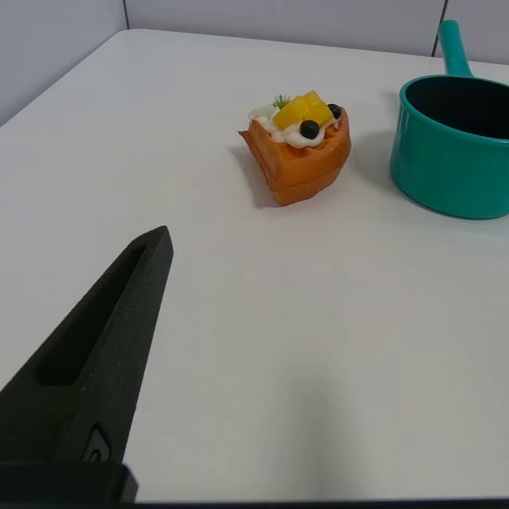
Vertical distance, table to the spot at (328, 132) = 40 millimeters
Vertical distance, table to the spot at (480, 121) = 33 millimeters
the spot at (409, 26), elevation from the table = 32 millimeters
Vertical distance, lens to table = 183 millimeters
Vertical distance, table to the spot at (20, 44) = 42 millimeters
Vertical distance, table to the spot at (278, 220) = 0 millimeters
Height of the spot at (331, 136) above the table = 39 millimeters
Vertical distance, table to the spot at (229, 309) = 0 millimeters
